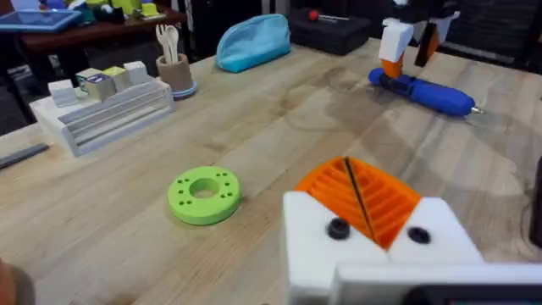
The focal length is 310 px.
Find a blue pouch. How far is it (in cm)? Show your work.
Pixel: (255, 41)
Endpoints: (244, 21), (259, 63)
Apparent span = √((259 - 244)² + (63 - 21)²) = 45 px
Actual span ≈ 9.8 cm
Depth = focal length × actual span / apparent span = 310 × 9.8 / 45 = 67.5 cm
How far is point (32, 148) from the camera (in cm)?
46.6
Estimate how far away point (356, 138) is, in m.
0.509
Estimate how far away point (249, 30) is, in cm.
70.6
